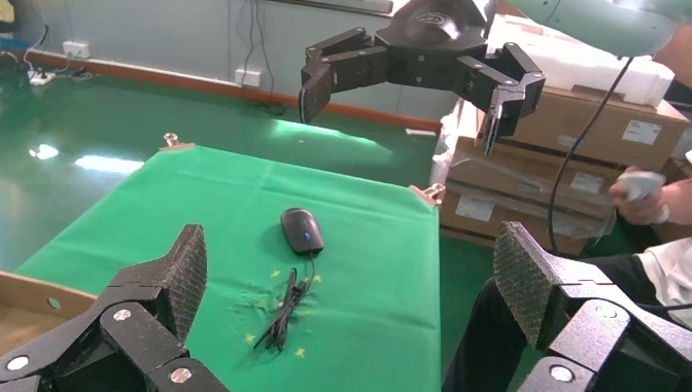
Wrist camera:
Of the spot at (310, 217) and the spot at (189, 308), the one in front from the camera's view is the spot at (189, 308).
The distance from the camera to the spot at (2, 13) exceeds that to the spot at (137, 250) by 234.8 cm.
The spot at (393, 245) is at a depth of 77.4 cm.
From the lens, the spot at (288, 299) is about 62.0 cm away.
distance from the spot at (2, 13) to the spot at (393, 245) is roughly 361.0 cm
